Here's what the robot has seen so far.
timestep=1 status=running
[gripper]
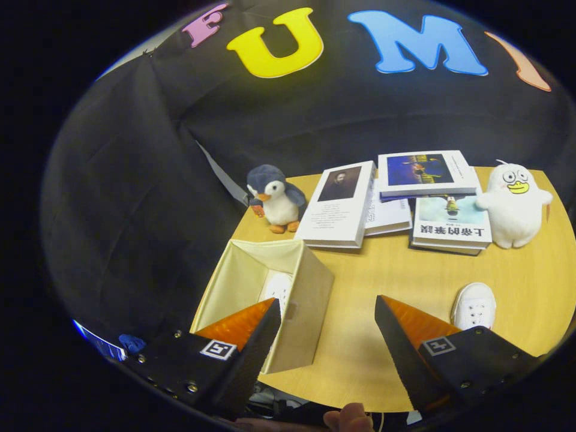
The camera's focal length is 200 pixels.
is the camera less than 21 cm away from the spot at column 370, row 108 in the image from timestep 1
no
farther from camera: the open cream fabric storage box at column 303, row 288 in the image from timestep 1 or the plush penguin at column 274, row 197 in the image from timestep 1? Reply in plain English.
In terms of distance to the camera, between the open cream fabric storage box at column 303, row 288 in the image from timestep 1 and the plush penguin at column 274, row 197 in the image from timestep 1 the larger belongs to the plush penguin.
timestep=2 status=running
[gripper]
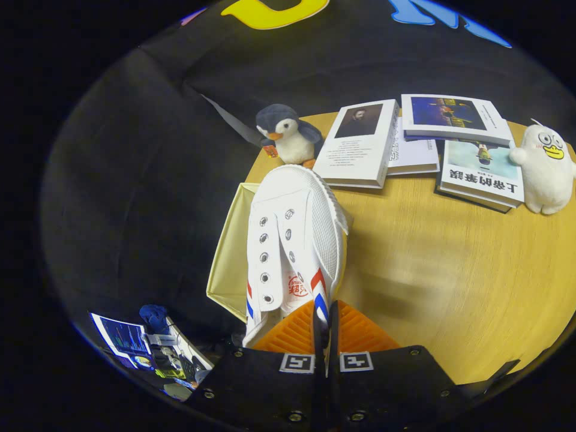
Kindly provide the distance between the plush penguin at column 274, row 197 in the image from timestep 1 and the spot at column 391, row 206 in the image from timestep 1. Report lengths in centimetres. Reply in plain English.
The plush penguin at column 274, row 197 in the image from timestep 1 and the spot at column 391, row 206 in the image from timestep 1 sit about 29.1 cm from each other.
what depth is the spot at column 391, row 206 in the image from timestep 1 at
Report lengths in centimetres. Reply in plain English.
The spot at column 391, row 206 in the image from timestep 1 lies at roughly 39.2 cm from the camera.
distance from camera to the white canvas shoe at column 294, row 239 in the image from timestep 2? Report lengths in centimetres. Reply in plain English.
The depth at the white canvas shoe at column 294, row 239 in the image from timestep 2 is 14.1 cm.
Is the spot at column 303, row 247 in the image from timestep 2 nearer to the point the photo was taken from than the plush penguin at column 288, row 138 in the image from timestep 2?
yes
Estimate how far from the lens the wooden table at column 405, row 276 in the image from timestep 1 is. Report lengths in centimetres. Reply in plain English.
Looking through the camera, the wooden table at column 405, row 276 in the image from timestep 1 is about 33.2 cm away.
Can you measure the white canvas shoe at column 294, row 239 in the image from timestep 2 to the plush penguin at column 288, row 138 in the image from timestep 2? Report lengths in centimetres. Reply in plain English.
The 3D distance between the white canvas shoe at column 294, row 239 in the image from timestep 2 and the plush penguin at column 288, row 138 in the image from timestep 2 comes to 38.2 cm.
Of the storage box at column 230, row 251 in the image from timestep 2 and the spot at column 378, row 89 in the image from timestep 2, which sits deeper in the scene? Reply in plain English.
Of the two, the storage box at column 230, row 251 in the image from timestep 2 and the spot at column 378, row 89 in the image from timestep 2, the farther is the spot at column 378, row 89 in the image from timestep 2.
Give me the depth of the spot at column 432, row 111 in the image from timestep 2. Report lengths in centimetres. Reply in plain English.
From where the picture was taken, the spot at column 432, row 111 in the image from timestep 2 is about 27.5 cm away.
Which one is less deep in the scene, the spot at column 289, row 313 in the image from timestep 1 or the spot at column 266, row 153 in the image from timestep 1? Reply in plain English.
Between the spot at column 289, row 313 in the image from timestep 1 and the spot at column 266, row 153 in the image from timestep 1, the one closer to the camera is the spot at column 289, row 313 in the image from timestep 1.
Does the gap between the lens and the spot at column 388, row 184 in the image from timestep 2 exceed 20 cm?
yes
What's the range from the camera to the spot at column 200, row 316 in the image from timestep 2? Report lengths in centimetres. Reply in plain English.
The estimated depth of the spot at column 200, row 316 in the image from timestep 2 from the camera is 99.6 cm.
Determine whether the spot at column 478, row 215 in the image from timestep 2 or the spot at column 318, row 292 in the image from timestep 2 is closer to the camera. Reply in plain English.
Checking the spot at column 478, row 215 in the image from timestep 2 against the spot at column 318, row 292 in the image from timestep 2, the one with less depth is the spot at column 318, row 292 in the image from timestep 2.
